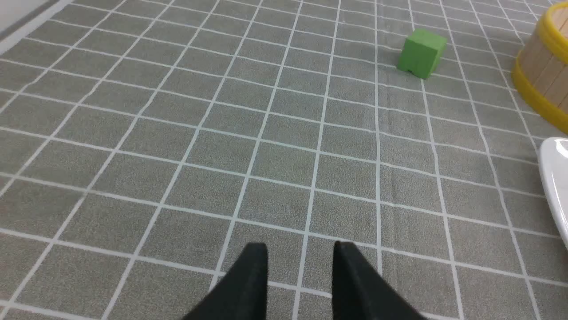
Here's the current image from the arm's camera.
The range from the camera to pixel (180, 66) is 15.1 inches.
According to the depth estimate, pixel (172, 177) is 11.2 inches from the camera.
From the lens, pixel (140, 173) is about 11.1 inches away.
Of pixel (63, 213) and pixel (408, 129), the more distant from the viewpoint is pixel (408, 129).
